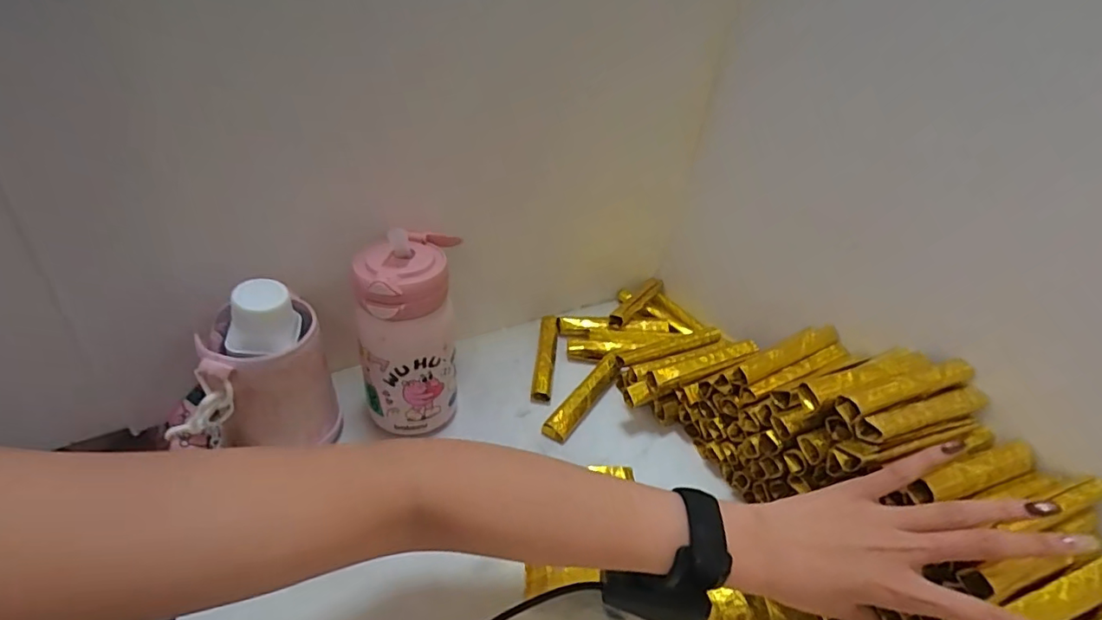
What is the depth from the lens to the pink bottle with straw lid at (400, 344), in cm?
48.9
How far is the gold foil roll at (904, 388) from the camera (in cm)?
40.8
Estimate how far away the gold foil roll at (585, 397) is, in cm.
56.0
